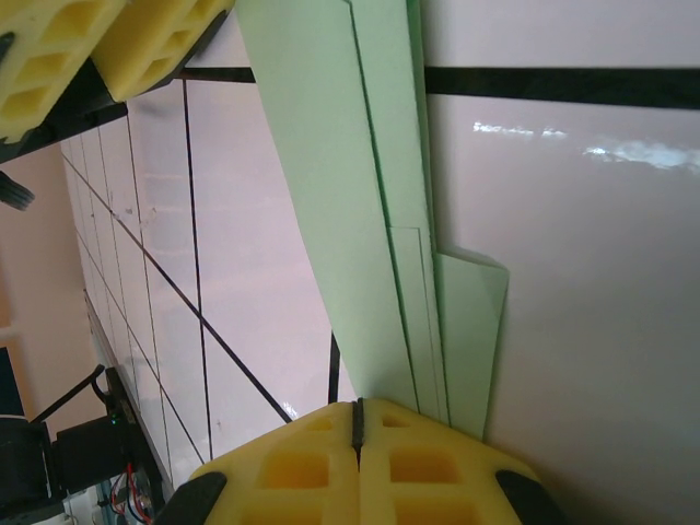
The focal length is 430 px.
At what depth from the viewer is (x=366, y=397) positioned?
97 millimetres

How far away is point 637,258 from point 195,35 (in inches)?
4.51

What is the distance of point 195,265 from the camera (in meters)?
0.186

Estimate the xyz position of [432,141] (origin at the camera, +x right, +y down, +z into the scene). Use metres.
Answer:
(0.014, -0.021, 0.071)

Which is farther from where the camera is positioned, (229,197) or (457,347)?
(229,197)

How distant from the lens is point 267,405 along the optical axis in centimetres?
15.0

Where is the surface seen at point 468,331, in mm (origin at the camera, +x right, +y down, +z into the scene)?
(20, 11, 71)

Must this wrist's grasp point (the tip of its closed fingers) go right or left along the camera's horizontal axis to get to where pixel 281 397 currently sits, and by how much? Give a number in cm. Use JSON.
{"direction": "left", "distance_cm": 2.4}

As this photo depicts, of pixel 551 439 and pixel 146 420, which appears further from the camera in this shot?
pixel 146 420

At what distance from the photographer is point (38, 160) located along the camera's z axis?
1.838 ft

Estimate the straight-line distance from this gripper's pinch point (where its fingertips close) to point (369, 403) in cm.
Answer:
0.9

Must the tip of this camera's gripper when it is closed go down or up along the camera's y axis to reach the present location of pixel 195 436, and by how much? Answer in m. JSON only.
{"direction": "down", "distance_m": 0.064}

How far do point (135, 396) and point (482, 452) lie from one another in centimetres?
43.9

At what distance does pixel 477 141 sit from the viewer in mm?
64

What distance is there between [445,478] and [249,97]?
0.104 m

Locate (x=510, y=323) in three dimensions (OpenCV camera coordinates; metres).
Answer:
(0.024, 0.009, 0.066)

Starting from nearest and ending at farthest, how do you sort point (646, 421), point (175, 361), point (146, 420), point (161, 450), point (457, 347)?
point (646, 421) < point (457, 347) < point (175, 361) < point (161, 450) < point (146, 420)

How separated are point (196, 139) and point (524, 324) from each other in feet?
0.446

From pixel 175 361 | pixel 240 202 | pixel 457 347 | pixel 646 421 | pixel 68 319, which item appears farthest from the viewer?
pixel 68 319

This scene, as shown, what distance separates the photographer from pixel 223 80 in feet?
0.428

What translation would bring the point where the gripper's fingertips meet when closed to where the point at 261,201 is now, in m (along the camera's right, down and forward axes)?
(-0.027, -0.053, 0.032)

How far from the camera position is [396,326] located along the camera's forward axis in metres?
0.082

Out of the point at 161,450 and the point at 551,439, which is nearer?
the point at 551,439

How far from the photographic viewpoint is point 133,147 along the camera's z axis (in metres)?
0.238

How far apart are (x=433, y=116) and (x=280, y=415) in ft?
0.357

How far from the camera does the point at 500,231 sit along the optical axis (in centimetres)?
6.4

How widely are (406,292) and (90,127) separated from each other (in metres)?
0.114
